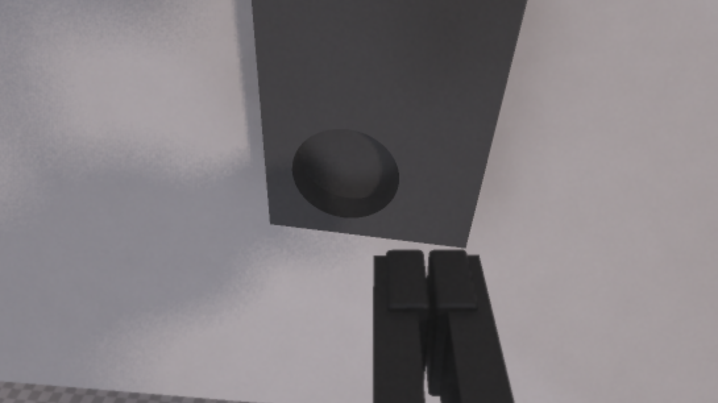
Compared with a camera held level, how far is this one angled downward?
51 deg

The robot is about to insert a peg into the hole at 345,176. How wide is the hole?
0.034 m

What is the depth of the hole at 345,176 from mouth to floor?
0.011 m

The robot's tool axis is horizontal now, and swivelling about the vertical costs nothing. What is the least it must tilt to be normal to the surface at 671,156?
90 deg

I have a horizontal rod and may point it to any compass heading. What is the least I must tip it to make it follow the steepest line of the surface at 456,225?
0 deg

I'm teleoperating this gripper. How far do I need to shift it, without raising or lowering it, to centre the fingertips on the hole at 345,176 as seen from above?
0.030 m

